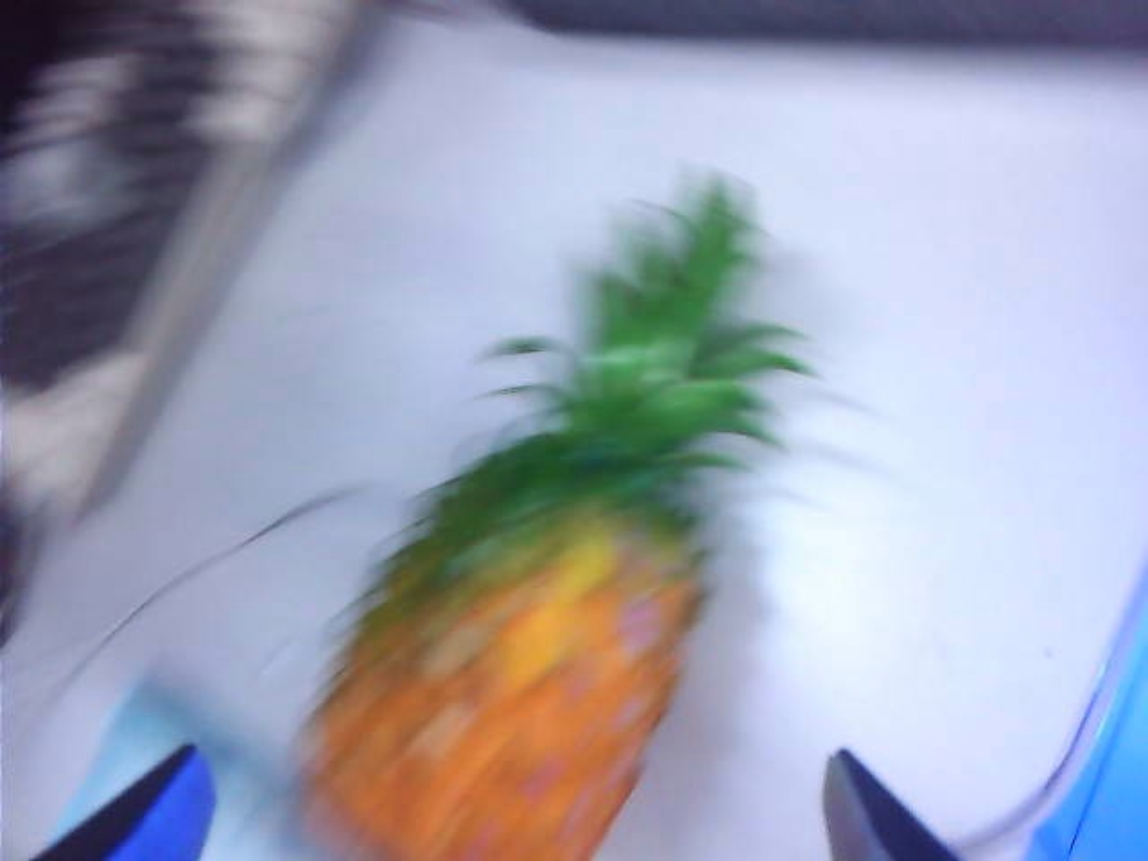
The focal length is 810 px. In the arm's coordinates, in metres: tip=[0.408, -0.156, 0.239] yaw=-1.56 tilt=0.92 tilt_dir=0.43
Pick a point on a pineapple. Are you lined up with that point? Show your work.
Pineapple: pixel (495, 704)
Where the gripper would land if it went straight down: (852, 721)
Error right in the image ≈ -0.074 m
Error up in the image ≈ 0.004 m
Image right, in the arm's axes = (cos(yaw), sin(yaw)) = (cos(-1.56), sin(-1.56)) = (0.011, -1.000)
Image up, in the arm's axes = (-sin(yaw), cos(yaw)) = (1.000, 0.011)
Move = error right × image right + error up × image up = -0.074 × (0.011, -1.000) + 0.004 × (1.000, 0.011) = (0.003, 0.074) m
New position = tip + move = (0.408, -0.156) + (0.003, 0.074) = (0.411, -0.082) m
Distance to move = √(0.003² + 0.074²) = 0.074 m
Lined up (within 0.02 m)? 0.074 ≥ 0.02, so no
